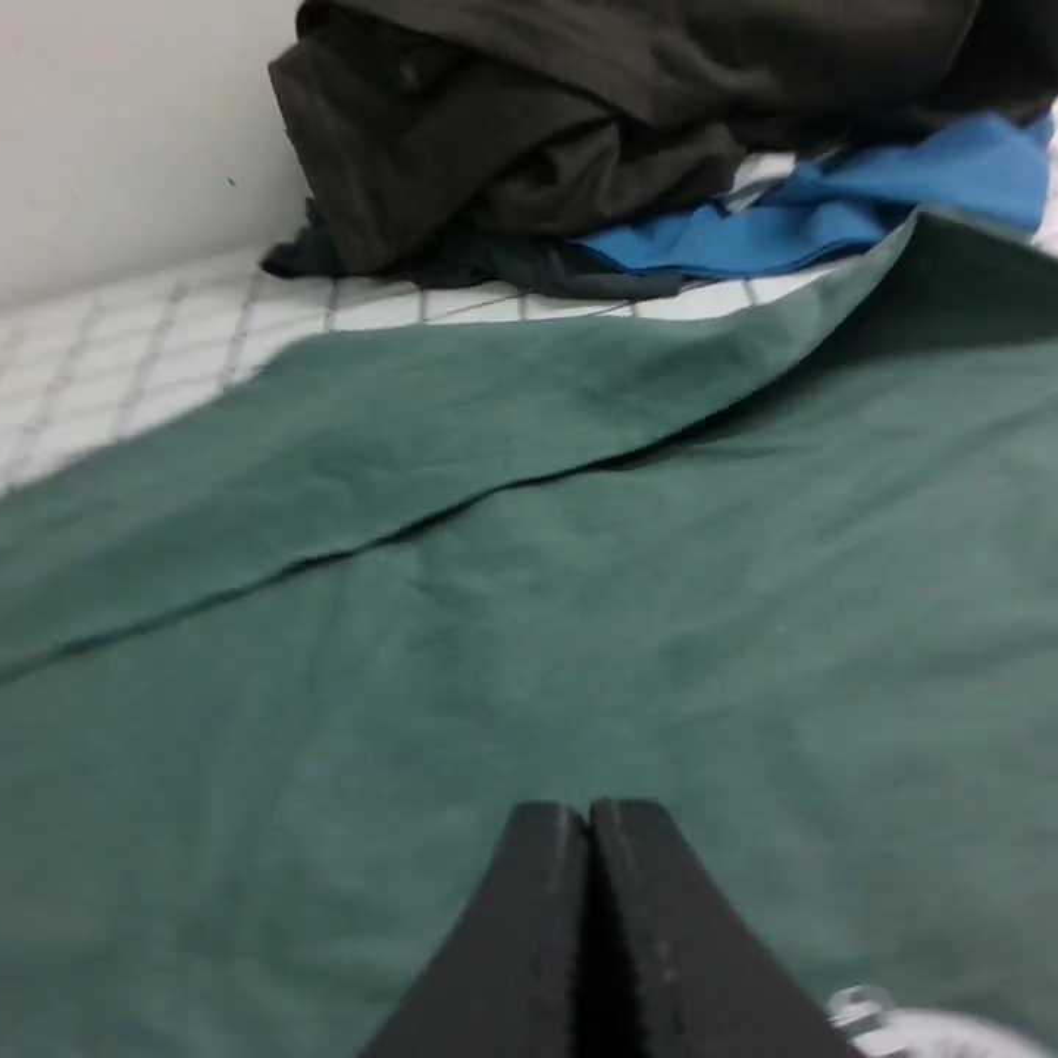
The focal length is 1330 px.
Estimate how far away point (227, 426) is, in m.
0.568
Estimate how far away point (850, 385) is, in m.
0.467
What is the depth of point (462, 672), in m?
0.397
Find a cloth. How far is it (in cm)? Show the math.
Position in the image: (970, 171)
Edge pixels: (578, 240), (1048, 169)
Span in the image = √((1048 - 578)² + (240 - 169)²) = 475 px
Actual span ≈ 19.6 cm
Distance = focal length × actual span / span in the image = 1330 × 19.6 / 475 = 54.9 cm
